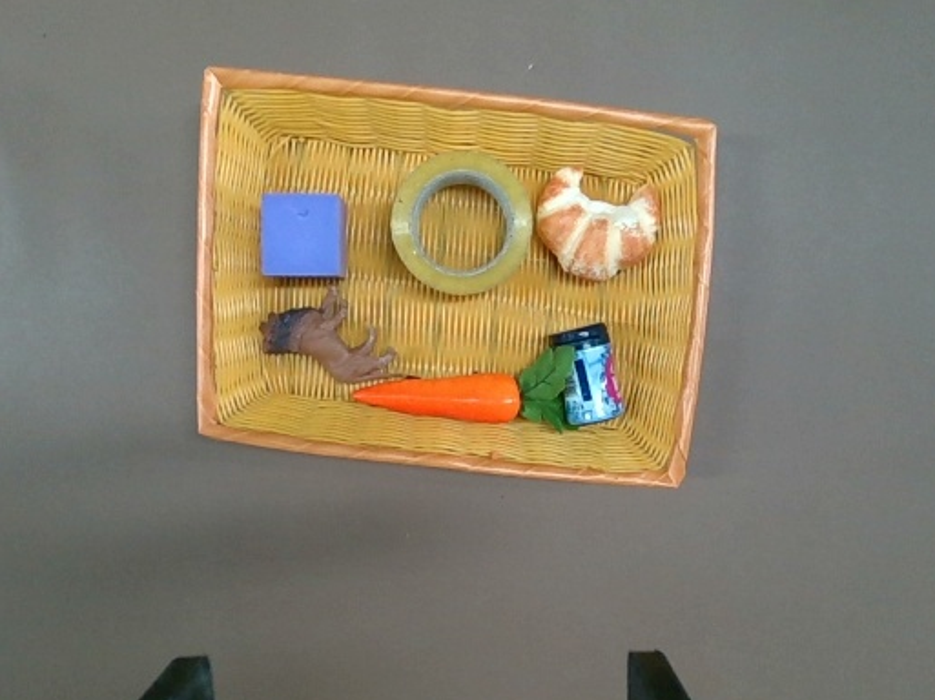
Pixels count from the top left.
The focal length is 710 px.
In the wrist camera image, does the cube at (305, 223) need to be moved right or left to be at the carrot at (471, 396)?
Right

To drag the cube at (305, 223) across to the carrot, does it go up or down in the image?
Down

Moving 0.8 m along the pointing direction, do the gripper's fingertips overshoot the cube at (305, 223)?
Yes

